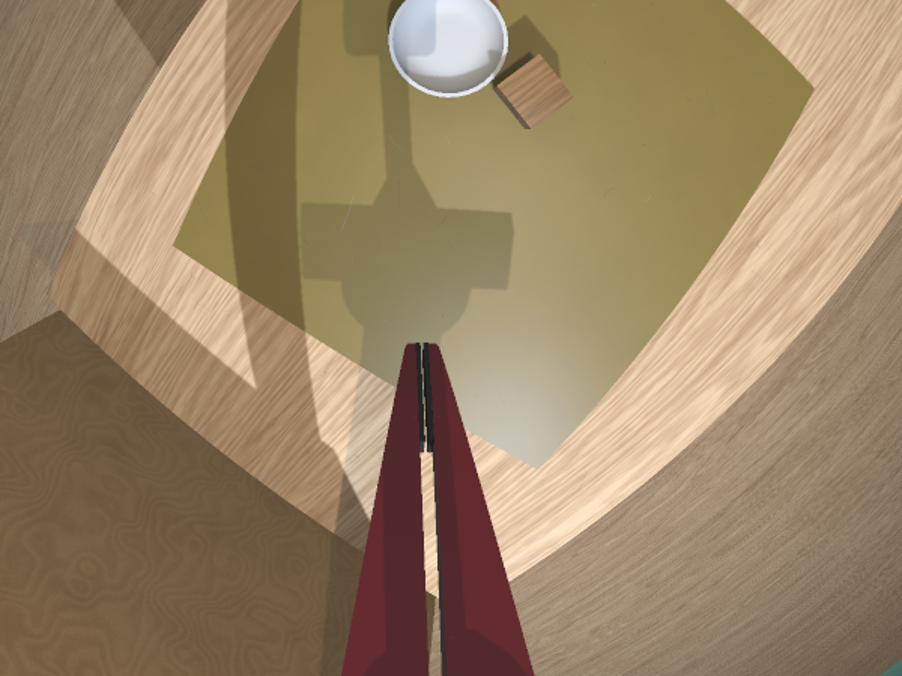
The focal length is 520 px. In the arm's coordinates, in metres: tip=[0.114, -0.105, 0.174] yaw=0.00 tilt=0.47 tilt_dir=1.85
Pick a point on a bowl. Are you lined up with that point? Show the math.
Bowl: pixel (448, 41)
Where the gripper would land: (446, 206)
Gap right in the image ≈ -0.002 m
Gap up in the image ≈ 0.128 m
Image right, in the arm's axes = (cos(yaw), sin(yaw)) = (cos(0.00), sin(0.00)) = (1.000, 0.000)
Image up, in the arm's axes = (-sin(yaw), cos(yaw)) = (0.000, 1.000)
Move = gap right × image right + gap up × image up = -0.002 × (1.000, 0.000) + 0.128 × (0.000, 1.000) = (-0.002, 0.128) m
Goal = tip + move = (0.114, -0.105) + (-0.002, 0.128) = (0.112, 0.023) m
Length of the move = √((-0.002)² + 0.128²) = 0.128 m
Lined up (within 0.02 m)? 0.128 ≥ 0.02, so no
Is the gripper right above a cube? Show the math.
Cube: pixel (532, 92)
Where the gripper would land: (446, 206)
Gap right in the image ≈ 0.057 m
Gap up in the image ≈ 0.089 m
Image right, in the arm's axes = (cos(yaw), sin(yaw)) = (cos(0.00), sin(0.00)) = (1.000, 0.000)
Image up, in the arm's axes = (-sin(yaw), cos(yaw)) = (0.000, 1.000)
Move = gap right × image right + gap up × image up = 0.057 × (1.000, 0.000) + 0.089 × (0.000, 1.000) = (0.057, 0.089) m
Goal = tip + move = (0.114, -0.105) + (0.057, 0.089) = (0.171, -0.016) m
Length of the move = √(0.057² + 0.089²) = 0.106 m
Lined up (within 0.02 m)? 0.106 ≥ 0.02, so no
